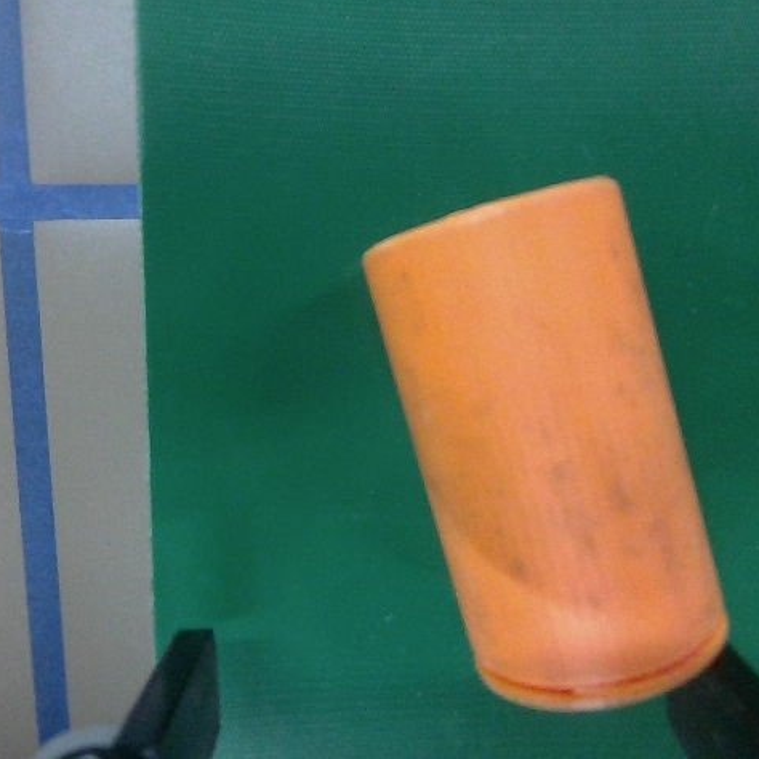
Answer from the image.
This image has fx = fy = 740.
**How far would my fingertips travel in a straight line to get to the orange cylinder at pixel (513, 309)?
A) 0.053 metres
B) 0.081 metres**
B

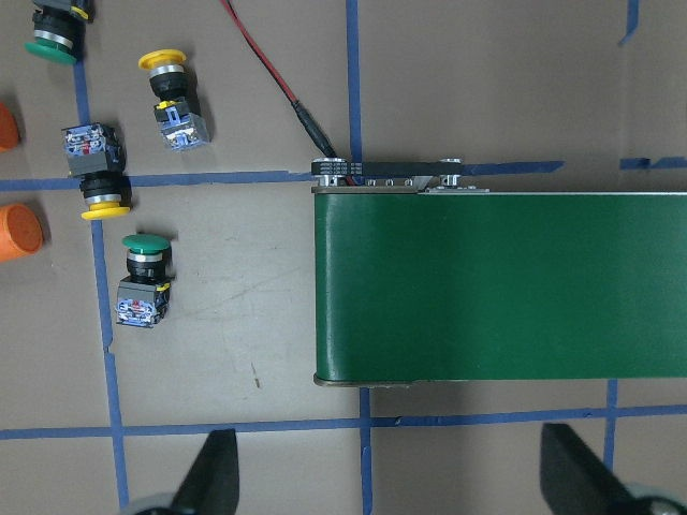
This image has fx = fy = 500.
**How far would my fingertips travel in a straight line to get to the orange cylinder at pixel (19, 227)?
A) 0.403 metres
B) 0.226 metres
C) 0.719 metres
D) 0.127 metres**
A

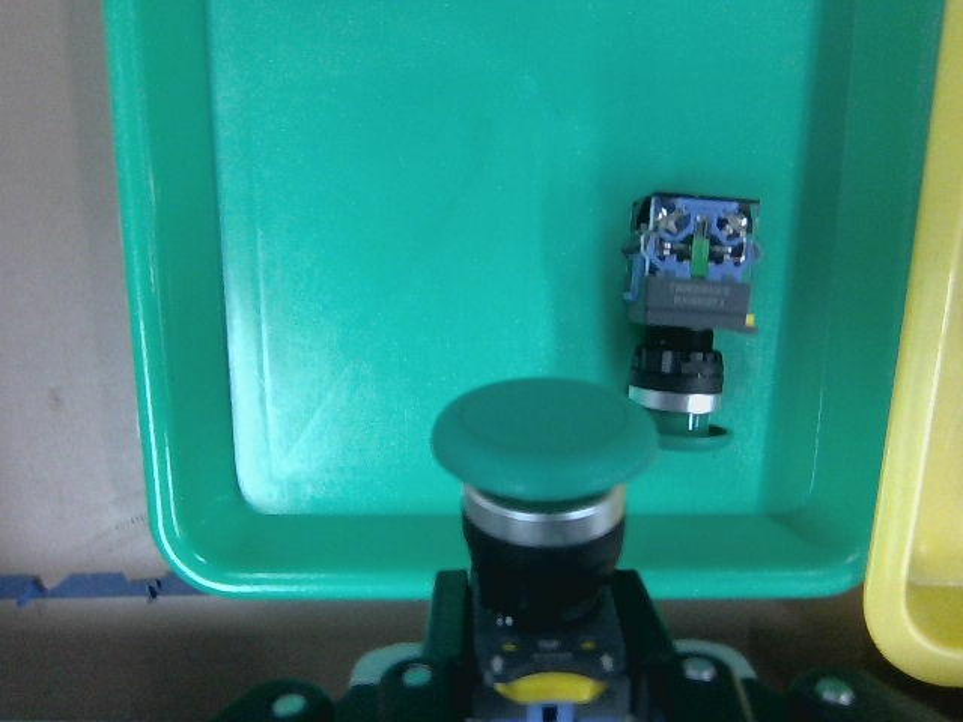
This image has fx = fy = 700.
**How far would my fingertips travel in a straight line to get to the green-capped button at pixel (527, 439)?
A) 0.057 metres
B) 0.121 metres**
A

